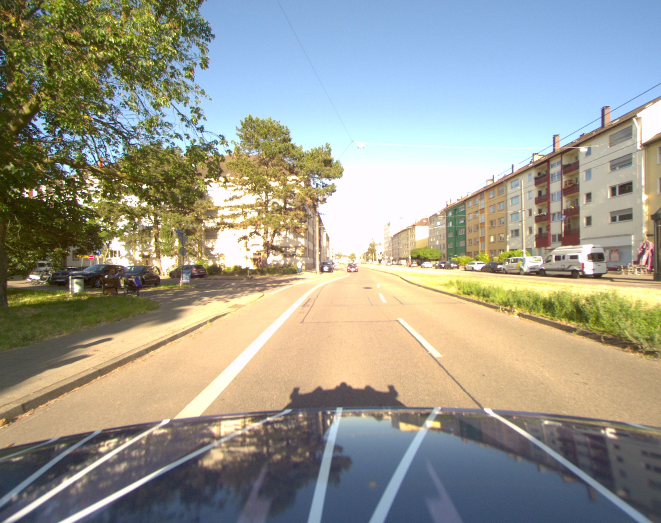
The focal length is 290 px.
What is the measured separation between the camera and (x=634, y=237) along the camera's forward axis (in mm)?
27745

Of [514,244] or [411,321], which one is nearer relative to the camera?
[411,321]

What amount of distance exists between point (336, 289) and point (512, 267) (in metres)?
26.5

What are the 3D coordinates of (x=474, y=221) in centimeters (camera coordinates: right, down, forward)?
(3155, -867, 6202)

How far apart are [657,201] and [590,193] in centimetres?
812

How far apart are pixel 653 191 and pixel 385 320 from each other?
35.6m

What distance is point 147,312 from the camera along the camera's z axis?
30.3ft

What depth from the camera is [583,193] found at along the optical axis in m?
33.7

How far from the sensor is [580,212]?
34259 millimetres

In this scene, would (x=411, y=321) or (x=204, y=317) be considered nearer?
(x=411, y=321)

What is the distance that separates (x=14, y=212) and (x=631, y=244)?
145 ft

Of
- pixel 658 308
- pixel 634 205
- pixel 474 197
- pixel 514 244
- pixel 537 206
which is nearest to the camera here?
pixel 658 308

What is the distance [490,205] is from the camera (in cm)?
5539

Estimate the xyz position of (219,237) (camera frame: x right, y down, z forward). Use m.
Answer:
(-18.04, -3.94, 47.47)

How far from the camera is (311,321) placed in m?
8.25

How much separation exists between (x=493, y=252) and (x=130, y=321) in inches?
2358

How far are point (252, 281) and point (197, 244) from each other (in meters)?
26.8

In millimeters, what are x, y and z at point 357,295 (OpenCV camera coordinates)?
(1305, 1601, 13648)

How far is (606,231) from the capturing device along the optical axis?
30.9 metres

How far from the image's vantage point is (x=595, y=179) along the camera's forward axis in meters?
32.1

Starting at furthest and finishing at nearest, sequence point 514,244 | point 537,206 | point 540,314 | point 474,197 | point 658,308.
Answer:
point 474,197
point 514,244
point 537,206
point 658,308
point 540,314

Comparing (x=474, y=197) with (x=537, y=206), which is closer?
(x=537, y=206)

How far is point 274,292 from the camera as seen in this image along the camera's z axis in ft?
52.7
